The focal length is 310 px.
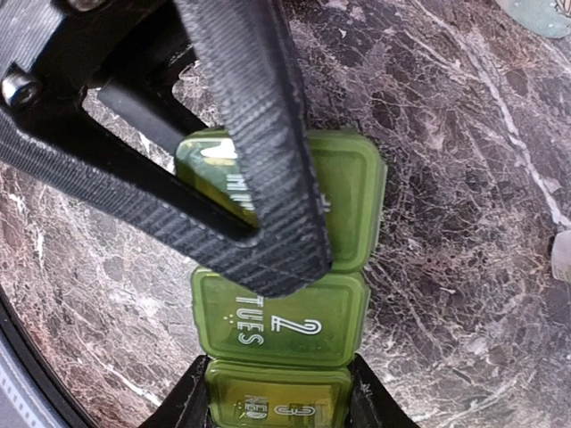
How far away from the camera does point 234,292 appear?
72 mm

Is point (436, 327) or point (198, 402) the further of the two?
point (436, 327)

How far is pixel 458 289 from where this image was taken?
0.131m

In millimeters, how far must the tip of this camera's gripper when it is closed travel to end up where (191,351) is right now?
84

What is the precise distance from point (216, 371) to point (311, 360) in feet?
0.083

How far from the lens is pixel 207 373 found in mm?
74

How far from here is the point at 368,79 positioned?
138 mm

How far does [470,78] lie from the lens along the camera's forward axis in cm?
12.7

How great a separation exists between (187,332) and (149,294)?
0.031 metres

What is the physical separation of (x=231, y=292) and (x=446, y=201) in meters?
0.113

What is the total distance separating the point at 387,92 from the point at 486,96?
56mm

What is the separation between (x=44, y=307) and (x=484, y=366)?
29.8cm

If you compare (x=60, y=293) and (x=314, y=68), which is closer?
(x=314, y=68)

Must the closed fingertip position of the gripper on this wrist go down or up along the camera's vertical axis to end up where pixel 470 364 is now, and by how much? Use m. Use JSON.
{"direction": "down", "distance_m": 0.029}

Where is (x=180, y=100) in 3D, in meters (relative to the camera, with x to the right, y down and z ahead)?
(-0.053, -0.063, 0.155)

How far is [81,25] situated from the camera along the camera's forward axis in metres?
0.033

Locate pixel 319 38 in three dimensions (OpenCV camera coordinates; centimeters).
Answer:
(2.2, -9.2, 14.1)

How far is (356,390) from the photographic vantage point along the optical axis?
0.238ft

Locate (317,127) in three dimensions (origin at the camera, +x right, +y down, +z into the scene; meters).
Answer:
(0.019, -0.042, 0.143)

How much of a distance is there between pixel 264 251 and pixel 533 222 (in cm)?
15.3

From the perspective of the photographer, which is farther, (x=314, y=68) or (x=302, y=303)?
(x=314, y=68)

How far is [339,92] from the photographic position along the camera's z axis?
140 millimetres

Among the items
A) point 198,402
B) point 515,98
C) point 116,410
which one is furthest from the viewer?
point 116,410

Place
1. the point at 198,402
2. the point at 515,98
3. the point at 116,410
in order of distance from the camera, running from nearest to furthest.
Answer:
the point at 198,402 < the point at 515,98 < the point at 116,410

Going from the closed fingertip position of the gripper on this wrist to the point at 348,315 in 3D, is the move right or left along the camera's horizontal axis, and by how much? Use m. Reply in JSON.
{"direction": "right", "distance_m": 0.017}

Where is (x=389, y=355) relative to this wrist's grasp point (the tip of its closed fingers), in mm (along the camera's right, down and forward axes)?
(57, 20, 44)

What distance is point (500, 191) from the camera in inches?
4.96
